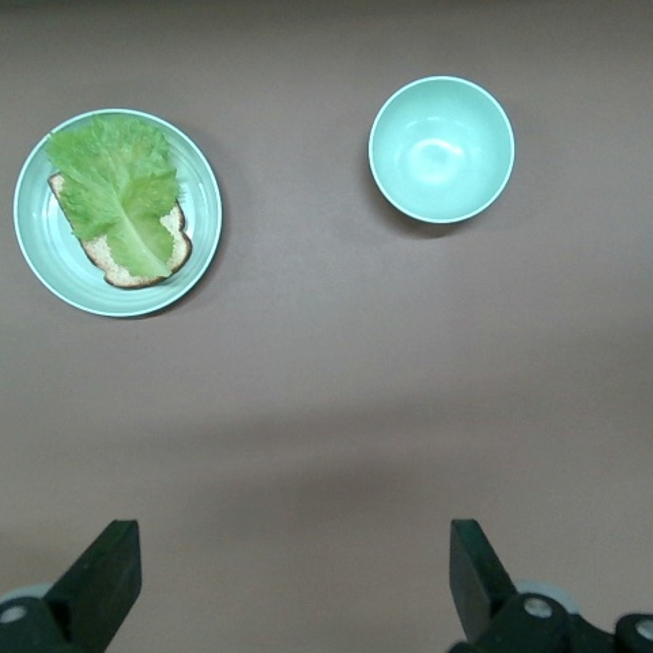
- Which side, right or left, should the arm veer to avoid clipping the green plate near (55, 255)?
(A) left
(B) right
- B
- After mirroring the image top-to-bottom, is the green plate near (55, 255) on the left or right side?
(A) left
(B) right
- A
